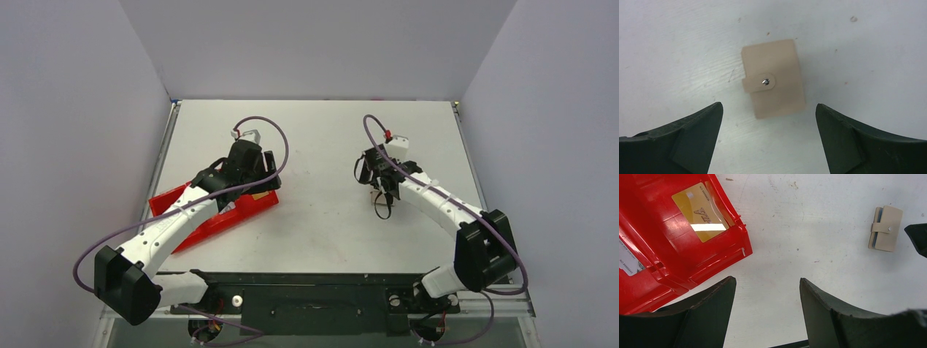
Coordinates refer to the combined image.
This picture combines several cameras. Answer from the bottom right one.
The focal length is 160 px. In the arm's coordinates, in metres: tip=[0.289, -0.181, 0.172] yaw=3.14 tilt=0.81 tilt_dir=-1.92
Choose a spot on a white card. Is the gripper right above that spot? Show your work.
White card: at (628, 263)
Spot straight below the gripper: (741, 260)
Gap right in the picture ≈ -0.180 m
Gap up in the picture ≈ 0.002 m
Picture right, in the arm's axes = (cos(yaw), sin(yaw)) = (cos(3.14), sin(3.14)) = (-1.000, 0.002)
Picture up, in the arm's axes = (-sin(yaw), cos(yaw)) = (-0.002, -1.000)
Move = gap right * picture right + gap up * picture up = -0.180 * (-1.000, 0.002) + 0.002 * (-0.002, -1.000) = (0.180, -0.002) m
Target = tip + move = (0.289, -0.181) + (0.180, -0.002) = (0.469, -0.183) m
Distance to move = sqrt(0.180^2 + (-0.002)^2) = 0.180 m
Lined up (within 0.02 m)? 0.180 >= 0.02, so no
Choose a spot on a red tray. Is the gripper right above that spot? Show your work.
Red tray: at (673, 257)
Spot straight below the gripper: (741, 260)
Gap right in the picture ≈ -0.109 m
Gap up in the picture ≈ 0.012 m
Picture right, in the arm's axes = (cos(yaw), sin(yaw)) = (cos(3.14), sin(3.14)) = (-1.000, 0.002)
Picture up, in the arm's axes = (-sin(yaw), cos(yaw)) = (-0.002, -1.000)
Move = gap right * picture right + gap up * picture up = -0.109 * (-1.000, 0.002) + 0.012 * (-0.002, -1.000) = (0.109, -0.012) m
Target = tip + move = (0.289, -0.181) + (0.109, -0.012) = (0.398, -0.193) m
Distance to move = sqrt(0.109^2 + (-0.012)^2) = 0.110 m
Lined up (within 0.02 m)? 0.110 >= 0.02, so no
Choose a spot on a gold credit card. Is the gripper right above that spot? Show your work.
Gold credit card: at (699, 212)
Spot straight below the gripper: (741, 260)
Gap right in the picture ≈ -0.070 m
Gap up in the picture ≈ 0.085 m
Picture right, in the arm's axes = (cos(yaw), sin(yaw)) = (cos(3.14), sin(3.14)) = (-1.000, 0.002)
Picture up, in the arm's axes = (-sin(yaw), cos(yaw)) = (-0.002, -1.000)
Move = gap right * picture right + gap up * picture up = -0.070 * (-1.000, 0.002) + 0.085 * (-0.002, -1.000) = (0.070, -0.085) m
Target = tip + move = (0.289, -0.181) + (0.070, -0.085) = (0.359, -0.266) m
Distance to move = sqrt(0.070^2 + (-0.085)^2) = 0.110 m
Lined up (within 0.02 m)? 0.110 >= 0.02, so no
